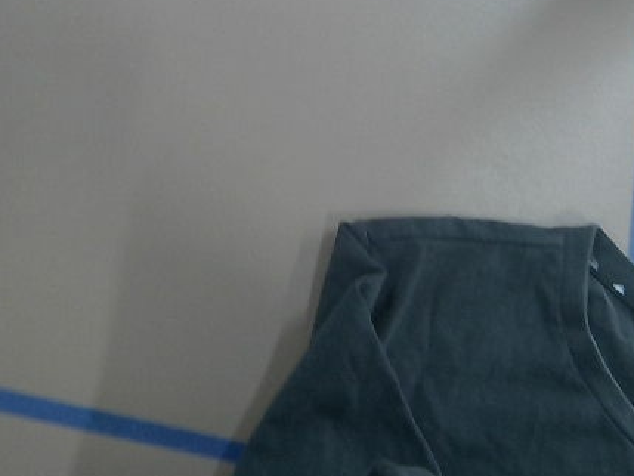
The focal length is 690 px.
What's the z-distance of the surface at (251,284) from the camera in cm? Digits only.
35.5
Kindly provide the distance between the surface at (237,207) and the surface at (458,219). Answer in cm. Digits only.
12.4
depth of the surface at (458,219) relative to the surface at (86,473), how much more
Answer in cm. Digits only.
6.3
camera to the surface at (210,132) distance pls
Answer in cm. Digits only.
36.6
